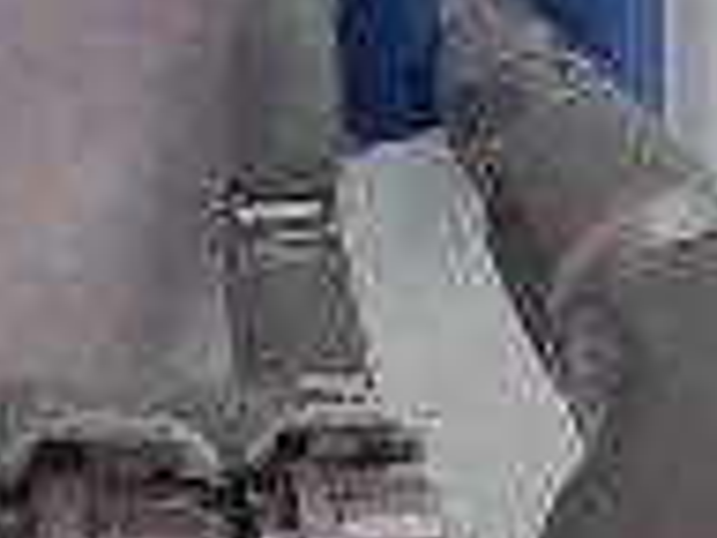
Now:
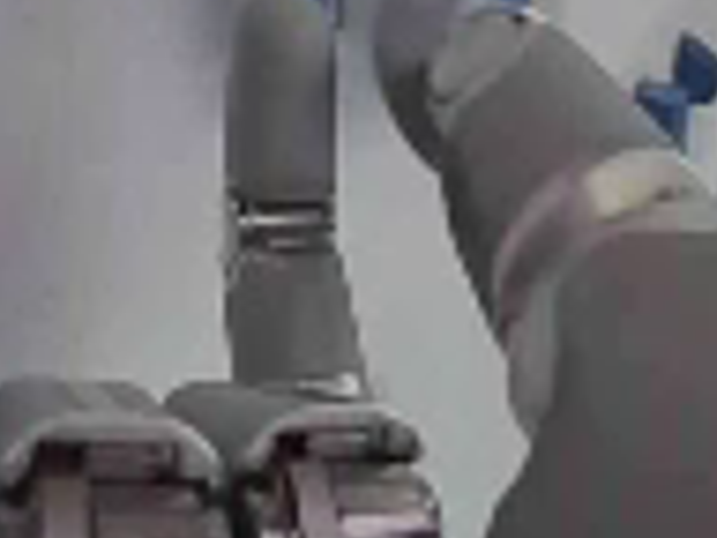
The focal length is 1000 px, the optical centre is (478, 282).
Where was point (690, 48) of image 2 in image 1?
out of view
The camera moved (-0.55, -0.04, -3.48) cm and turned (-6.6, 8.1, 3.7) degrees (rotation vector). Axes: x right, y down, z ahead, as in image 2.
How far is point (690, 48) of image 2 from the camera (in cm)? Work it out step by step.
In image 1: out of view, so can't triangulate
Depth by eye ≈ 34.7 cm
